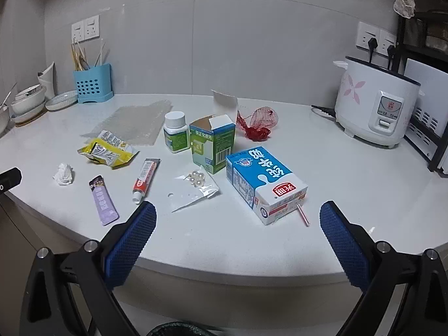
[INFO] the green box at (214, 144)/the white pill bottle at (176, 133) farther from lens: white pill bottle
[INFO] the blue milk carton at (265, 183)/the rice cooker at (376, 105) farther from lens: rice cooker
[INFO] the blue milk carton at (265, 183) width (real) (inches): 2.9
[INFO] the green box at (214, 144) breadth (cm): 6.9
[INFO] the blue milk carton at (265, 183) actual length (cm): 11.3
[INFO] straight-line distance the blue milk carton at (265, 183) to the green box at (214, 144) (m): 0.095
